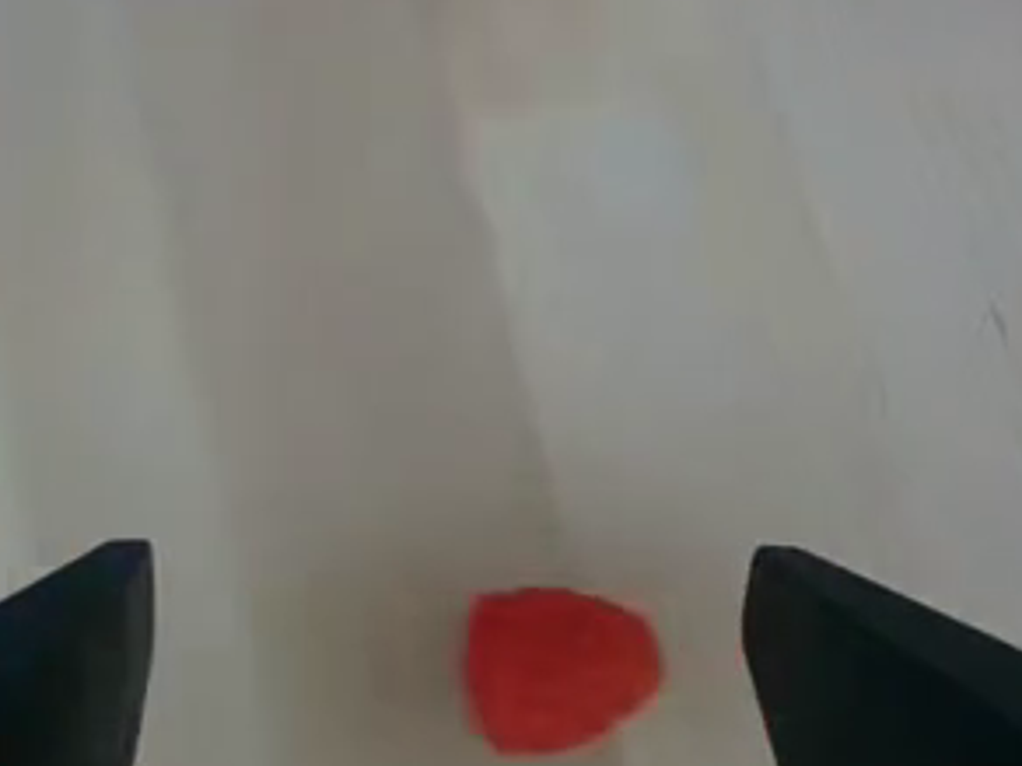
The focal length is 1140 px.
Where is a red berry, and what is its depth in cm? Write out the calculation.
Location: (558, 669)
Opposite edges: (463, 673), (663, 673)
Size in pixels = 663 - 463 = 200 px
Actual size ~ 2.8 cm
Distance from the camera = focal length * actual size / size in pixels = 1140 * 2.8 / 200 = 16.0 cm
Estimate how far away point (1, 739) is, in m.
0.072
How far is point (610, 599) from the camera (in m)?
0.167
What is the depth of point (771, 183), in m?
0.173
